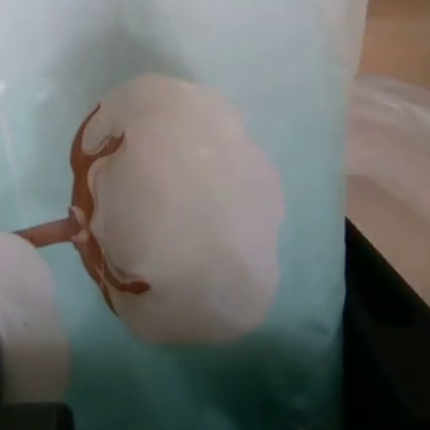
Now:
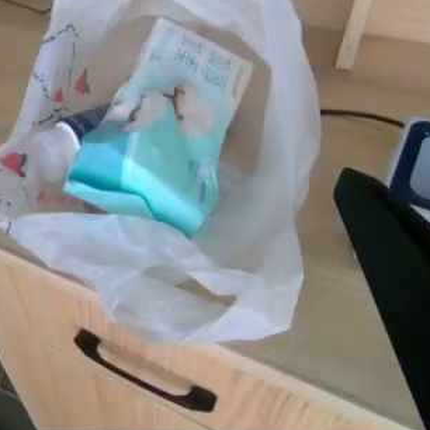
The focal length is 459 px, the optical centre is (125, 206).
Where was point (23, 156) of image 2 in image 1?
out of view
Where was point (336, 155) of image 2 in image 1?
out of view
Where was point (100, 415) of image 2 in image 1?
out of view
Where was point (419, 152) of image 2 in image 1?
out of view
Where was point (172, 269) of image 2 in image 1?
out of view
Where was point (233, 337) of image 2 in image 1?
out of view
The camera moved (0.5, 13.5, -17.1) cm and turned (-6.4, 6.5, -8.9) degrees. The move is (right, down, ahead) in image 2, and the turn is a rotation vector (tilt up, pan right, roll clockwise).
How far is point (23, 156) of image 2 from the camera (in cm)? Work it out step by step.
In image 1: out of view, so can't triangulate
Estimated depth ≈ 36.5 cm
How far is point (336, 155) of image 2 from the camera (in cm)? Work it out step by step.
In image 1: out of view, so can't triangulate
Estimated depth ≈ 40.4 cm
